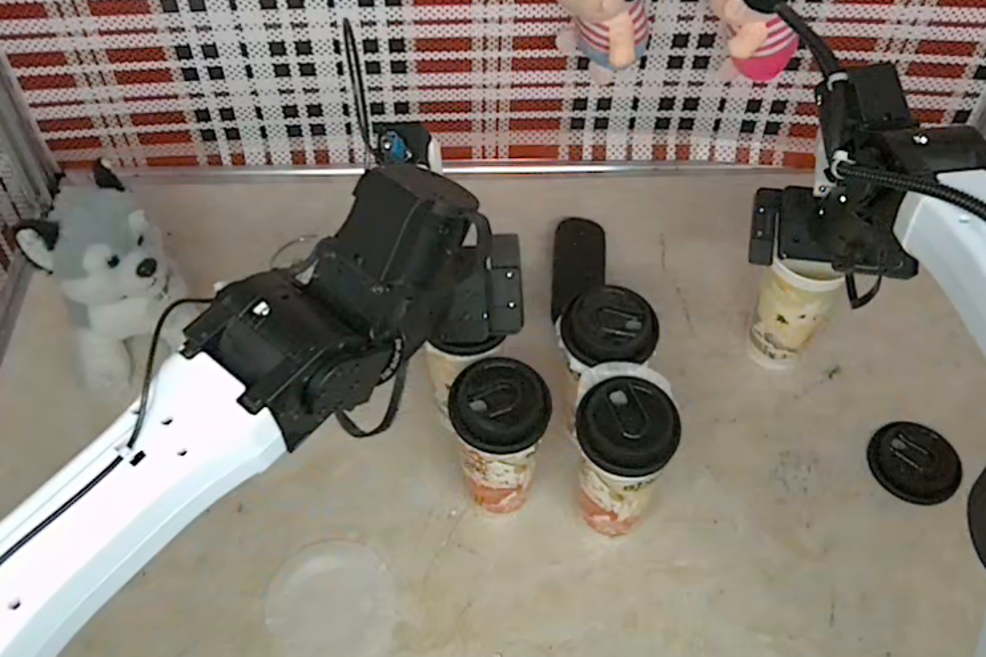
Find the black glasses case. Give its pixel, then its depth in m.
(580, 248), 1.137 m
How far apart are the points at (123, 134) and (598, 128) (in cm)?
61.1
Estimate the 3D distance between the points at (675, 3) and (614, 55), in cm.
16.3
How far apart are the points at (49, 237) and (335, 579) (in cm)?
41.3
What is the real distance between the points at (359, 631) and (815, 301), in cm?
53.0
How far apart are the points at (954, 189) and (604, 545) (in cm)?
46.1
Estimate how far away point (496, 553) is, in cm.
91.6
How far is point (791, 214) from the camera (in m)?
0.842
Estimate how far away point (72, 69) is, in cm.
115.7
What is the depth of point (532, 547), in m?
0.922
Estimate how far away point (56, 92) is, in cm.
118.1
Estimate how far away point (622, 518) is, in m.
0.871
